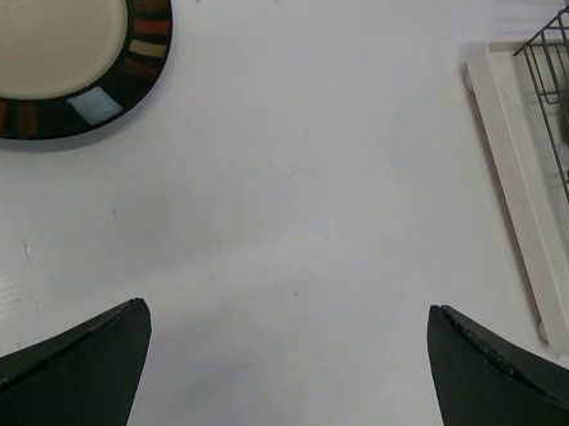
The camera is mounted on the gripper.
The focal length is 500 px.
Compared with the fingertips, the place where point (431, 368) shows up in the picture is lower.
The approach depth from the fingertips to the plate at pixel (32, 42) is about 10.0 in.
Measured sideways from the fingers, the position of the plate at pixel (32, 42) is 7.6 in left.
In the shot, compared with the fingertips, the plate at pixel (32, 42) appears higher.
